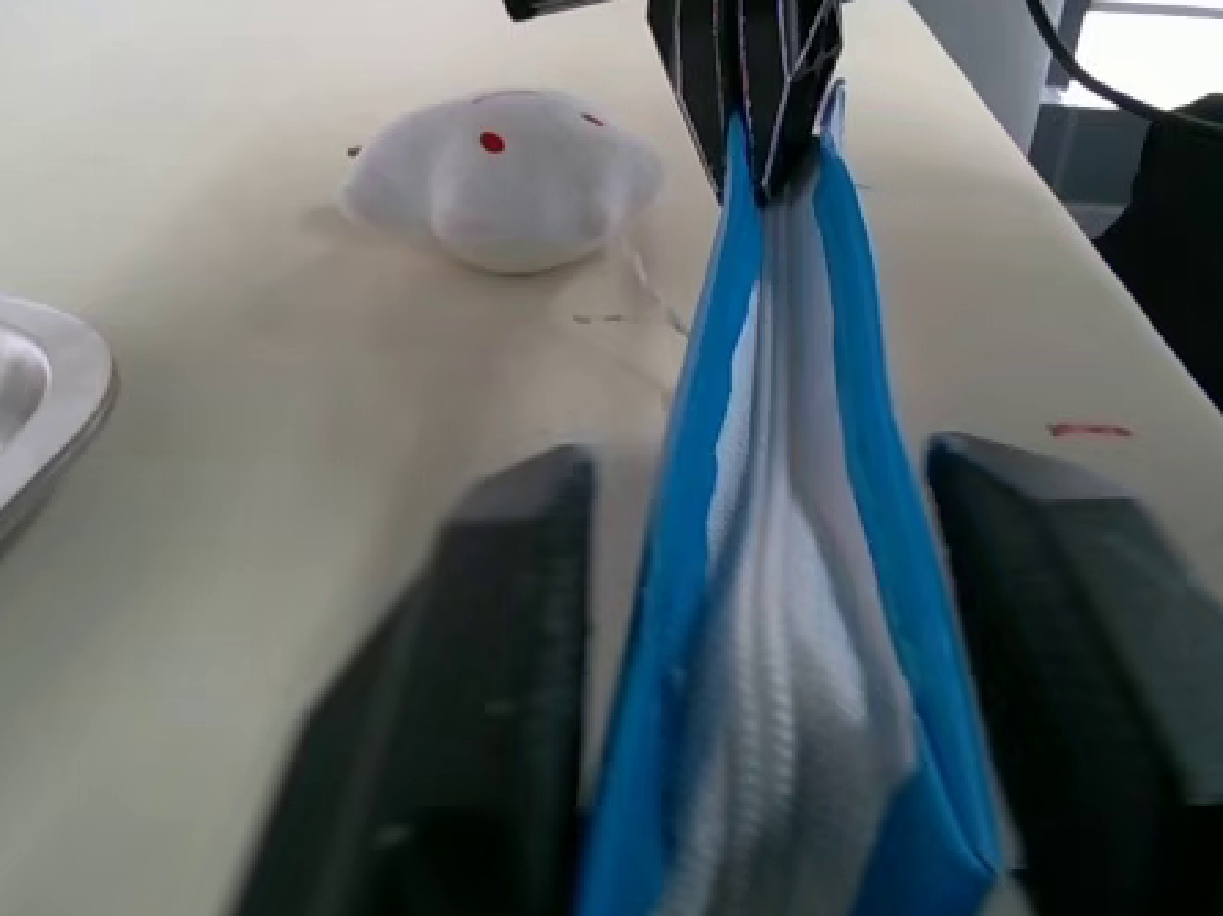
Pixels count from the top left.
> Tell me the width of the white plush toy in the real world. In inches, please. A rough figure will do.
2 inches
> What is the longest measurement of the white plush toy? In inches, please. A rough figure will do.
4 inches
> How distant is the white plush toy from the blue pouch? In inches, please. A rough figure will do.
9 inches
